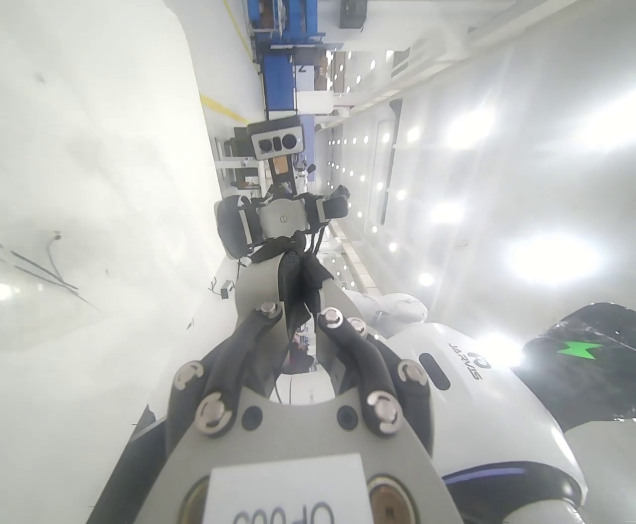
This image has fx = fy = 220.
**Question:** Which is the far one, pixel (x=211, y=336) or pixel (x=331, y=41)? Tell me briefly.
**Answer:** That would be pixel (x=331, y=41).

**Question:** Pixel (x=508, y=220) — depth? Give it in metres. Tell me briefly.
**Answer:** About 3.64 m.

**Question:** From the camera's point of view, which is nearer: pixel (x=515, y=248) or pixel (x=426, y=46)? Tell me briefly.
**Answer:** Pixel (x=515, y=248) is nearer the lens.

**Question:** Need the farther of pixel (x=78, y=150) and pixel (x=200, y=291) from the camera. Tell me briefly.
**Answer:** Pixel (x=200, y=291), by depth.

**Question:** distance pixel (x=78, y=150) and pixel (x=426, y=46)
Give it in metres. Tell me briefly.
**Answer:** My estimate is 6.41 m.

